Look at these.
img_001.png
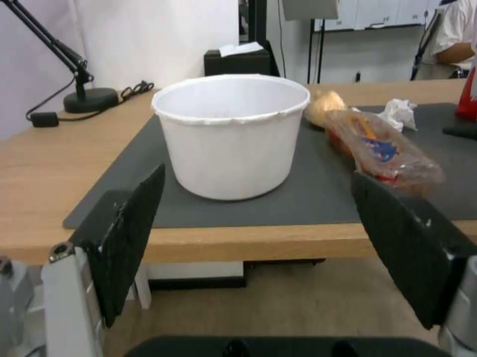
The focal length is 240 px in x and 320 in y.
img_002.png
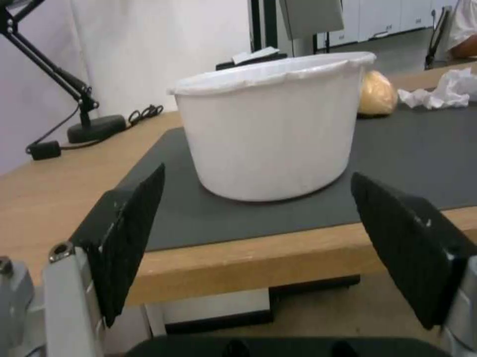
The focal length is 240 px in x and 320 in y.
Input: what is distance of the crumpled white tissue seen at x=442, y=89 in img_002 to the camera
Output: 413 millimetres
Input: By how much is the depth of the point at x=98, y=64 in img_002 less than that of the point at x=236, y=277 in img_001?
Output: 477 millimetres
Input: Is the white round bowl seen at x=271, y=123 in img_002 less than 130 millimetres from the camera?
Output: no
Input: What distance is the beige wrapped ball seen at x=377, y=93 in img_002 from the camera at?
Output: 401 millimetres
